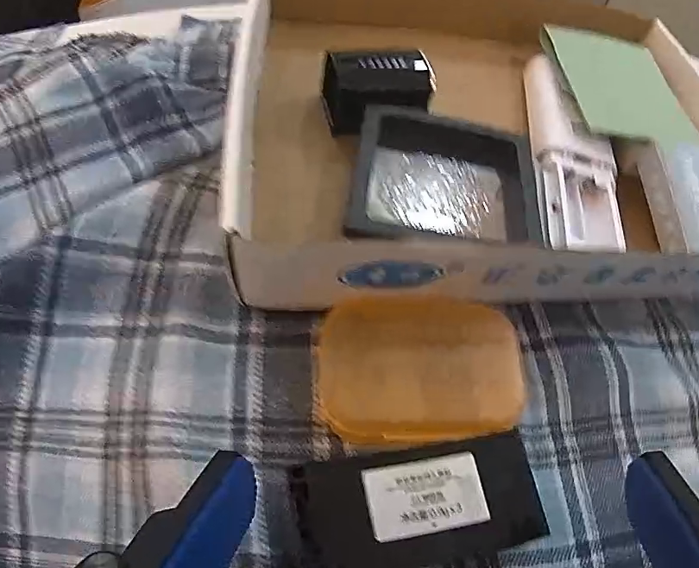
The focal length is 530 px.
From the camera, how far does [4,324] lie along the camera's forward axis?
0.510 ft

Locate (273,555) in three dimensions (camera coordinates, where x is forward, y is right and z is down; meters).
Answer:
(0.132, -0.023, 0.074)

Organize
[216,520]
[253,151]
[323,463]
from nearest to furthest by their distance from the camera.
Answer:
[216,520], [323,463], [253,151]

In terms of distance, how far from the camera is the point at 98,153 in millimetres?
200

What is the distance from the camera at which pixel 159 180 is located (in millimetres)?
195

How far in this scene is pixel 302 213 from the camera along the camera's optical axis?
0.630 feet

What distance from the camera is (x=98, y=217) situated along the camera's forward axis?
181mm

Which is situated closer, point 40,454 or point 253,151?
point 40,454

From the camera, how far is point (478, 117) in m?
0.24

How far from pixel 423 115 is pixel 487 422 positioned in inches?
4.83

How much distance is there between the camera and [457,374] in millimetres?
149

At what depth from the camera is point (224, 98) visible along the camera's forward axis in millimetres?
235

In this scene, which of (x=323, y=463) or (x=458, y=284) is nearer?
(x=323, y=463)

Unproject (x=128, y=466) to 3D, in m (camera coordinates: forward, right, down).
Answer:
(0.143, -0.068, 0.053)

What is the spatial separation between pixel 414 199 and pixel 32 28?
1.30 meters

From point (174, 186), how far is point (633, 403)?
0.620 ft

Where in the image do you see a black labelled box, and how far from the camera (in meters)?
[419,513], 0.126 meters
